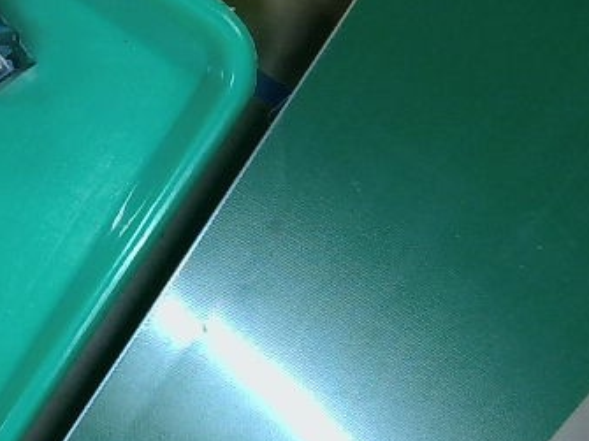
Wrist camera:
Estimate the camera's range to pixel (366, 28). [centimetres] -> Pixel (366, 28) sits about 27 cm away.
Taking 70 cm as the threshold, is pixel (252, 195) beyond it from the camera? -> no
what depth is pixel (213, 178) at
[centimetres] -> It's about 35 cm away.
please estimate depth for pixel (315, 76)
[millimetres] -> Maybe 274 mm.
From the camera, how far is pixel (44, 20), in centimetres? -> Roughly 33 cm.
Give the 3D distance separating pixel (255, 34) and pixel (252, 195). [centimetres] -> I'd say 9 cm.
